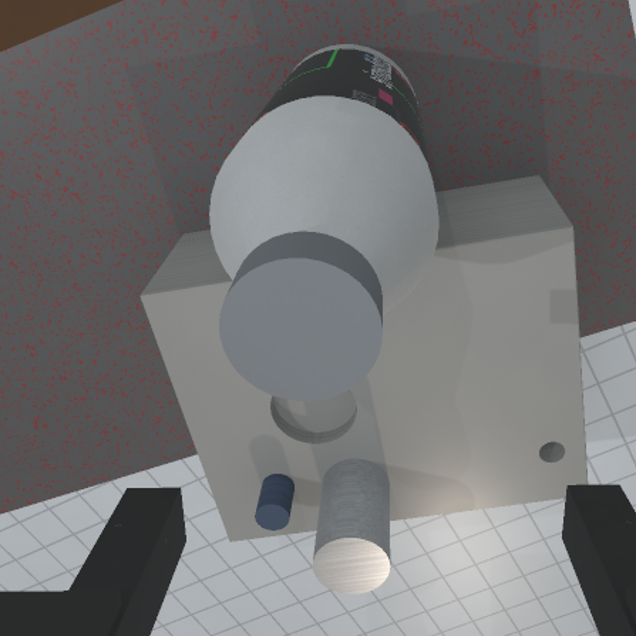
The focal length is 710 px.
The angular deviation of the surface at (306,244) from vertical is 0 degrees.
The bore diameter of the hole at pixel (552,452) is 11 millimeters.
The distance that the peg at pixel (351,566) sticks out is 44 millimeters.
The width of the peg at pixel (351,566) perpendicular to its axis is 29 millimeters.
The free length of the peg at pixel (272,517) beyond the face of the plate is 18 millimeters.
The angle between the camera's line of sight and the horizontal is 62 degrees.
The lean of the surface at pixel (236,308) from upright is 90 degrees.
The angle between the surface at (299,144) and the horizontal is 66 degrees.
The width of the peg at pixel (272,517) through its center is 14 millimeters.
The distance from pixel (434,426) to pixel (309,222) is 161 millimeters.
